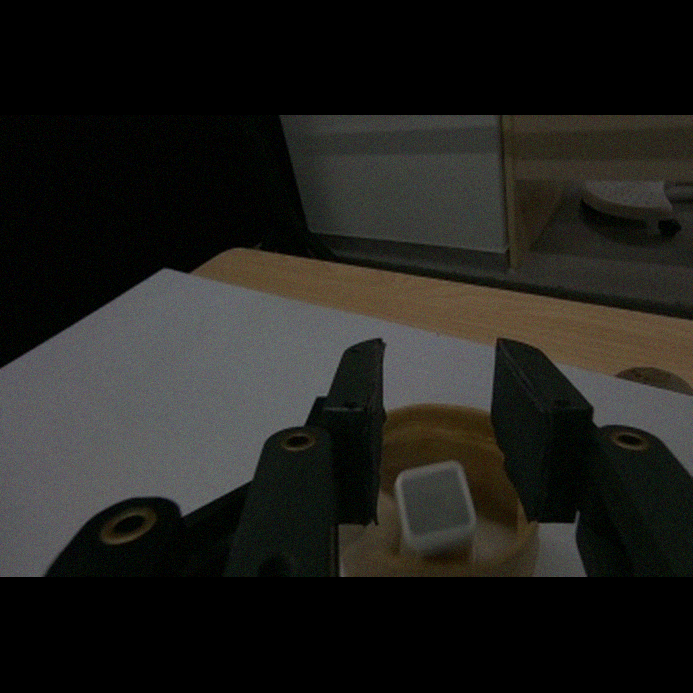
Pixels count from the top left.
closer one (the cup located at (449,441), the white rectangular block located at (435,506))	The white rectangular block.
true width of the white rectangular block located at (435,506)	1.7 centimeters.
